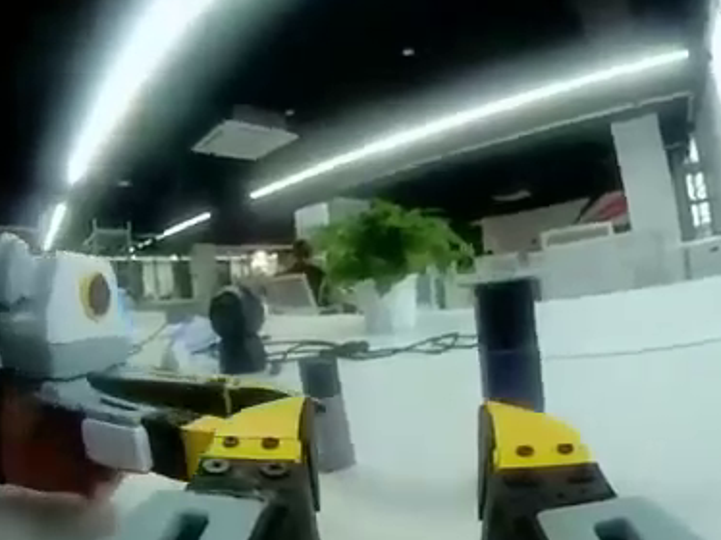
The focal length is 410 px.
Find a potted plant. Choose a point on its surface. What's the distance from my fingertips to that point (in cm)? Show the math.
Where the fingertips would meet: at (447, 379), depth ≈ 12.8 cm
Potted plant: at (376, 253), depth ≈ 92.6 cm
Forward = object depth - fingertip depth = 92.6 - 12.8 = 79.8 cm
Right of the fingertips ≈ -9.3 cm
Down from the fingertips ≈ 3.9 cm
Straight-line distance = sqrt(forward^2 + right^2 + down^2) = sqrt(79.8^2 + (-9.3)^2 + 3.9^2) = 80.4 cm
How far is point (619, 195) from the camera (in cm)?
496.8
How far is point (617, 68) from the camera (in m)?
3.52
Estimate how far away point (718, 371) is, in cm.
27.4
